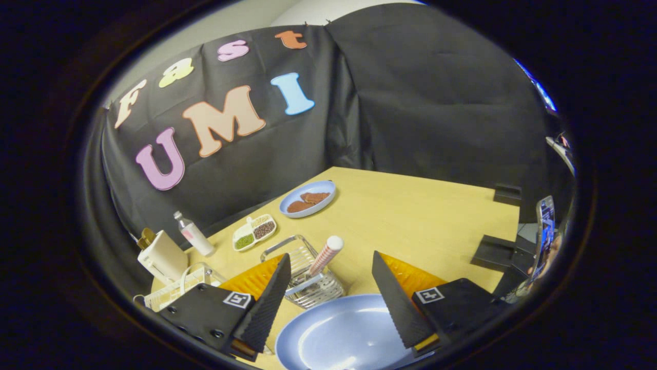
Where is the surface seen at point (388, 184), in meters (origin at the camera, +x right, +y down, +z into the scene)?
(0.174, -0.028, 0.497)

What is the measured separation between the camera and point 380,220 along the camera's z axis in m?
0.374

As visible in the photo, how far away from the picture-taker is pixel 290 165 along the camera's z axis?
2.919 feet

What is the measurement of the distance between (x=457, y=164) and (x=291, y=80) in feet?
3.535

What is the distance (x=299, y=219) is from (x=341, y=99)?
868 millimetres

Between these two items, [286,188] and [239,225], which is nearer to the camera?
[239,225]

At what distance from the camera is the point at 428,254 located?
242mm

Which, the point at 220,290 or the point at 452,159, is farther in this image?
the point at 452,159

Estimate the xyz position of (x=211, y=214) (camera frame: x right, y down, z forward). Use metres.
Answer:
(-0.645, 0.133, 0.724)

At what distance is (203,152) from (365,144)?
3.166 feet

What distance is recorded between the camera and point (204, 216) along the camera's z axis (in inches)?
27.51

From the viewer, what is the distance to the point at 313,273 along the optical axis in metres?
0.182

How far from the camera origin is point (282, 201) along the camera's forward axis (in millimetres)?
611

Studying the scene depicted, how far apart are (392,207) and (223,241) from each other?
0.599 m

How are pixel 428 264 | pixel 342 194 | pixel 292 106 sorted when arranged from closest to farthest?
1. pixel 428 264
2. pixel 342 194
3. pixel 292 106

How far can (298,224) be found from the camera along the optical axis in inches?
18.98

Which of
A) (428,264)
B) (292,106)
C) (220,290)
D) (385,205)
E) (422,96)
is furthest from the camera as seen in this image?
(292,106)

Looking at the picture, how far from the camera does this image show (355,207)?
0.457m

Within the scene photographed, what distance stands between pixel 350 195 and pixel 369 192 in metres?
0.063

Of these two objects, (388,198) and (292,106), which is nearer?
(388,198)

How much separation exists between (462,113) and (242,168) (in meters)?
1.157

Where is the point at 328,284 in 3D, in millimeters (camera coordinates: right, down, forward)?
(-6, 143, 196)

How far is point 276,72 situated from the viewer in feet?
2.283
